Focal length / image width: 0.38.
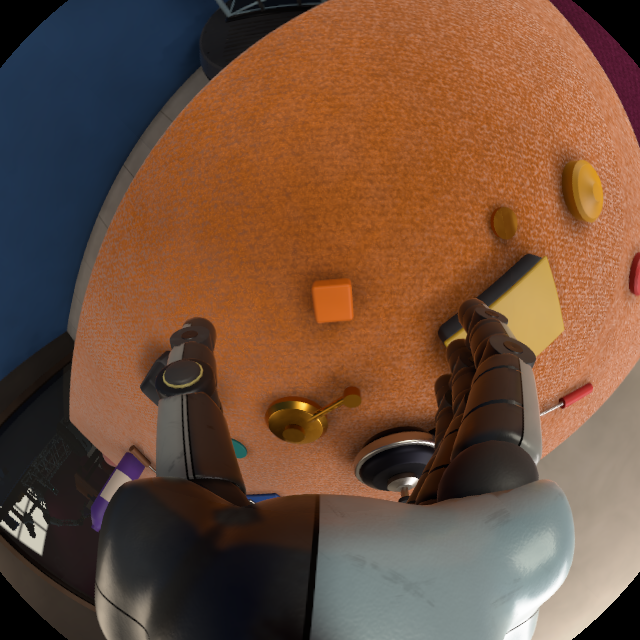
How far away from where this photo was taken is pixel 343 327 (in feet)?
0.88

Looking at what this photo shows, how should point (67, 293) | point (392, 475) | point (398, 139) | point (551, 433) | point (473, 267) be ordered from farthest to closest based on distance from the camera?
point (67, 293), point (551, 433), point (392, 475), point (473, 267), point (398, 139)

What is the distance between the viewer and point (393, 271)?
239 mm

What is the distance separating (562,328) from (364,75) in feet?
1.24

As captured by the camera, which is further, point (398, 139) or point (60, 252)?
point (60, 252)

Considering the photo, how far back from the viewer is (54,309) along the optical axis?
3.222 feet

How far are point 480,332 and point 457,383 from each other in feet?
0.11

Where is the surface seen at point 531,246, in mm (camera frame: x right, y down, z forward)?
(254, -88, 208)

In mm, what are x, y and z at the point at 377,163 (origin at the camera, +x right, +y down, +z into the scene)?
(54, -148, 196)

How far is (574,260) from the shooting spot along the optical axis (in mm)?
203

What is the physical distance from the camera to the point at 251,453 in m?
0.38

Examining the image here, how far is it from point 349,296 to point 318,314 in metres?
0.04

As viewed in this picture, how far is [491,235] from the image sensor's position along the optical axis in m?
0.21

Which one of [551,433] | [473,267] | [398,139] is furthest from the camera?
[551,433]

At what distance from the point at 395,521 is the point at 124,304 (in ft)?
1.28

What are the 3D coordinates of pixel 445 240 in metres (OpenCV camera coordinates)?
(0.129, -0.082, 0.220)

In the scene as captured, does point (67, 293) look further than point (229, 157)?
Yes

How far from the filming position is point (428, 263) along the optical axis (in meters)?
0.23

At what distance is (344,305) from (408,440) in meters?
0.21

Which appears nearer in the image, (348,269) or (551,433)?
(348,269)

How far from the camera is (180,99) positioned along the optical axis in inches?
26.35

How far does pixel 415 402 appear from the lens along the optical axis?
1.010 ft

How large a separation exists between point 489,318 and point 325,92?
0.24 m
